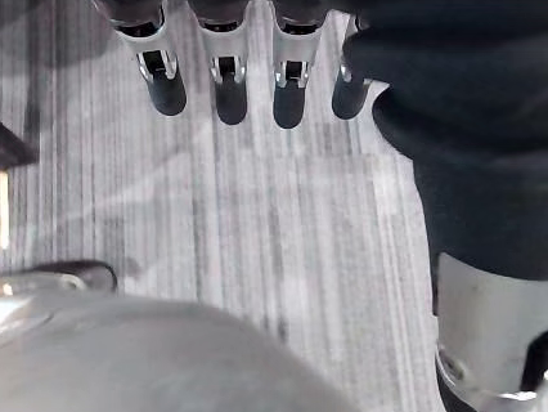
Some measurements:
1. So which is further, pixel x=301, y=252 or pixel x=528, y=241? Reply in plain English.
Pixel x=301, y=252 is the more distant one.
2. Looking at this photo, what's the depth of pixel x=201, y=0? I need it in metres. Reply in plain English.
Somewhere near 0.101m.
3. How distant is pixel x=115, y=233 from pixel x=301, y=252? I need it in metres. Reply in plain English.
Roughly 0.257m.
